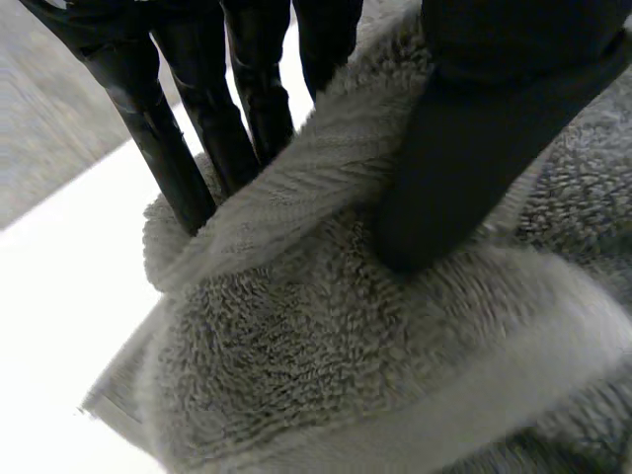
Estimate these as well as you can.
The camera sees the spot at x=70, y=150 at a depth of 55.4 cm.
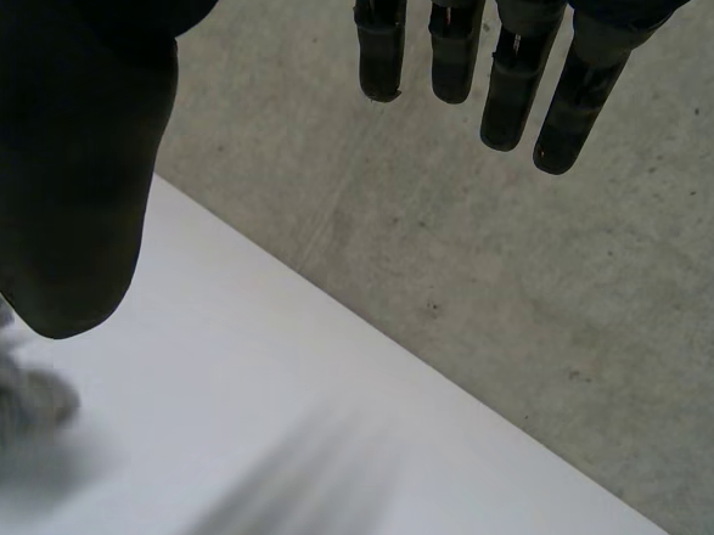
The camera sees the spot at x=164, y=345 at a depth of 47.9 cm.
